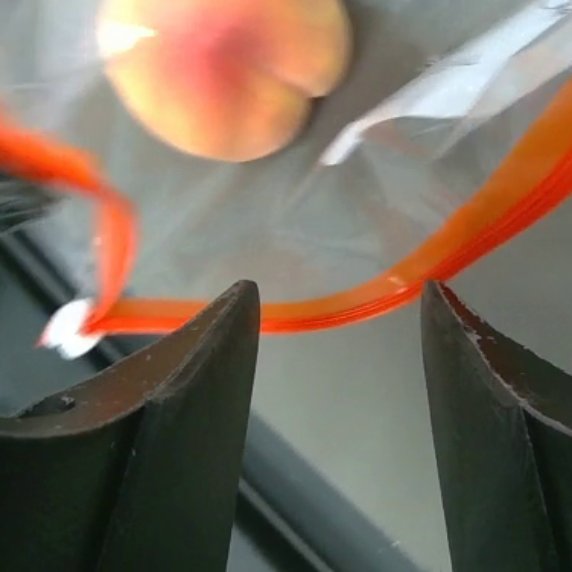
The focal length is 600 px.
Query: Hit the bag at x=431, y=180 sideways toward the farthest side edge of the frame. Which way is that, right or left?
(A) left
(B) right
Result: A
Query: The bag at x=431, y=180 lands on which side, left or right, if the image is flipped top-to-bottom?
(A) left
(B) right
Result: B
